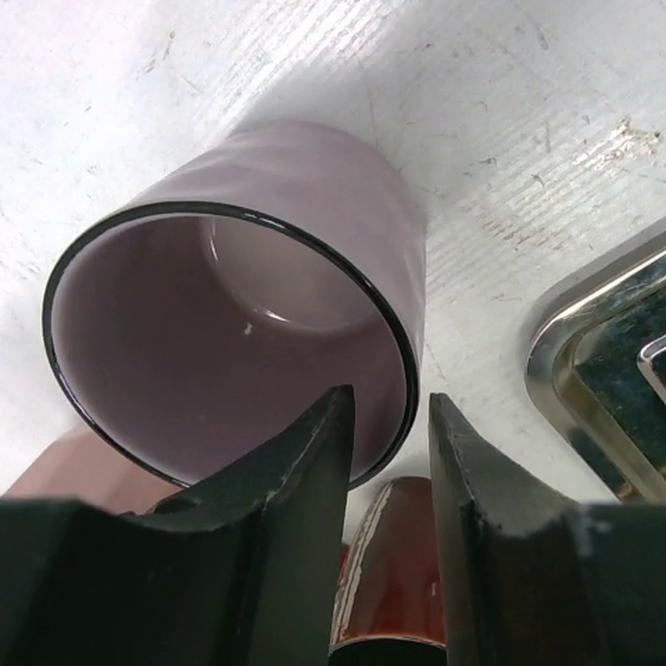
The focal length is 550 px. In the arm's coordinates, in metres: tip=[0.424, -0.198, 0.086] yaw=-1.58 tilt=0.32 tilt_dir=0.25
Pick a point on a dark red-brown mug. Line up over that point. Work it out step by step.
Dark red-brown mug: pixel (389, 604)
Going straight down, the gripper lands at: (388, 402)
Gap right in the image ≈ -0.002 m
Gap up in the image ≈ -0.098 m
Image right, in the arm's axes = (cos(yaw), sin(yaw)) = (cos(-1.58), sin(-1.58)) = (-0.009, -1.000)
Image up, in the arm's axes = (-sin(yaw), cos(yaw)) = (1.000, -0.009)
Move = gap right × image right + gap up × image up = -0.002 × (-0.009, -1.000) + (-0.098) × (1.000, -0.009) = (-0.098, 0.003) m
Goal = tip + move = (0.424, -0.198) + (-0.098, 0.003) = (0.326, -0.195) m
Distance to move = √((-0.098)² + 0.003²) = 0.098 m
Lined up before the move (within 0.02 m)? 0.098 ≥ 0.02, so no
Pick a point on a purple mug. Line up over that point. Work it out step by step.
Purple mug: pixel (257, 283)
Going straight down, the gripper lands at: (388, 402)
Gap right in the image ≈ -0.057 m
Gap up in the image ≈ 0.003 m
Image right, in the arm's axes = (cos(yaw), sin(yaw)) = (cos(-1.58), sin(-1.58)) = (-0.009, -1.000)
Image up, in the arm's axes = (-sin(yaw), cos(yaw)) = (1.000, -0.009)
Move = gap right × image right + gap up × image up = -0.057 × (-0.009, -1.000) + 0.003 × (1.000, -0.009) = (0.004, 0.057) m
Goal = tip + move = (0.424, -0.198) + (0.004, 0.057) = (0.428, -0.141) m
Distance to move = √(0.004² + 0.057²) = 0.057 m
Lined up before the move (within 0.02 m)? 0.057 ≥ 0.02, so no
